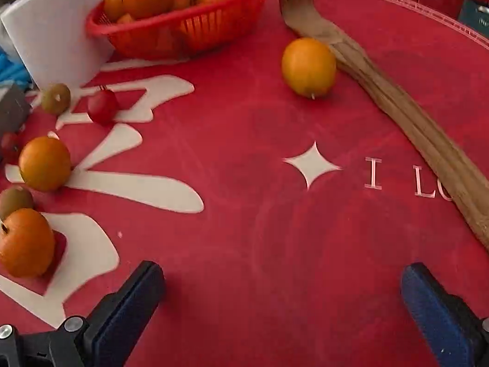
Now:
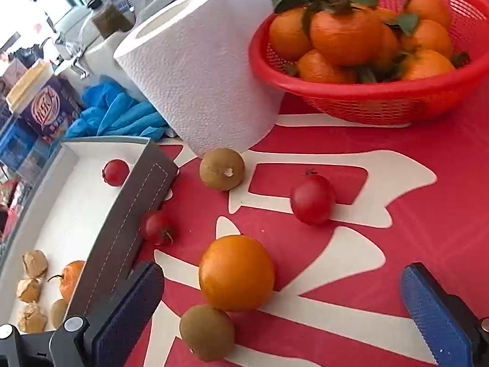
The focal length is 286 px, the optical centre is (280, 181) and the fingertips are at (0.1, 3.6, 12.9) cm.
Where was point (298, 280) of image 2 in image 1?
[85, 161]
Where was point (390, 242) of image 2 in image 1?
[148, 129]
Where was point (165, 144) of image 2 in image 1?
[27, 95]
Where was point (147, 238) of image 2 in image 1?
[2, 157]
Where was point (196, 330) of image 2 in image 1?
[5, 205]
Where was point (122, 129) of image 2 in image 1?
out of view
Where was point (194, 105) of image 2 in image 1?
[48, 58]
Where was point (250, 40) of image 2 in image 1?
[90, 8]
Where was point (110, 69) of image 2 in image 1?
out of view
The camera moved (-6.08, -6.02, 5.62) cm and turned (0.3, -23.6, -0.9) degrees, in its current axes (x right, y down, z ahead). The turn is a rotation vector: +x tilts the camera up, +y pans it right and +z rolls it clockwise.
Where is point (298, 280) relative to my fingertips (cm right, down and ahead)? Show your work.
In image 1: (85, 161)
Lens distortion: noticeable, but triangulation still works here
Without the rotation = (85, 161) rotated by (-0.3, 23.6, 0.9) degrees = (226, 164)
Shift in y = 164 - 280 = -116 px
Pixels from centre = 164 - 181 = -17 px
Depth = (focal length * move down - pixels from centre * move ahead) / shift = (286 * (-6.02) - (-17) * 5.62) / (-116) = (-1721.72 - (-95.54)) / (-116) = -1626.18 / (-116) = 14.0 cm
Right of the camera ≈ 0.9 cm
Down from the camera ≈ 5.0 cm
From the fingertips = (right, down, depth) - fingertips = (0.9, 5.0, 14.0) - (0.1, 3.6, 12.9) = (0.8, 1.4, 1.1) cm
Between the fingers? maybe
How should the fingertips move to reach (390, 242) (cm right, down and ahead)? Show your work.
In image 1: (148, 129)
Lens distortion: too large to triangulate
Depth by eye ≈ 12.4 cm
Right of the camera ≈ 5.1 cm
Down from the camera ≈ 2.8 cm
From the fingertips = (right, down, depth) - fingertips = (5.1, 2.8, 12.4) - (0.1, 3.6, 12.9) = (5.0, -0.8, -0.5) cm
Between the fingers? maybe
